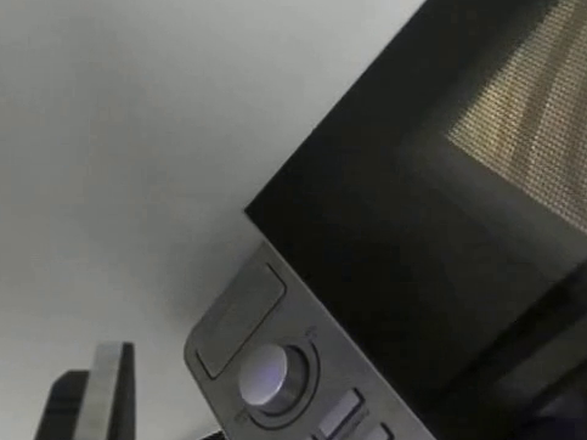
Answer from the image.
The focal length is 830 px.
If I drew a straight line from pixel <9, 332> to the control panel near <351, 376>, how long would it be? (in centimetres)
17.0 cm
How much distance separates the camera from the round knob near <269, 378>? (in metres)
0.360 m
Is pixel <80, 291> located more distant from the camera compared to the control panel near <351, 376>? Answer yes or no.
yes
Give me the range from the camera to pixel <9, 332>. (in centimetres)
39.4 cm
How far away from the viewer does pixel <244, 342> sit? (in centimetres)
39.8 cm
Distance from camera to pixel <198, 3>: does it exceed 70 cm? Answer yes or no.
no
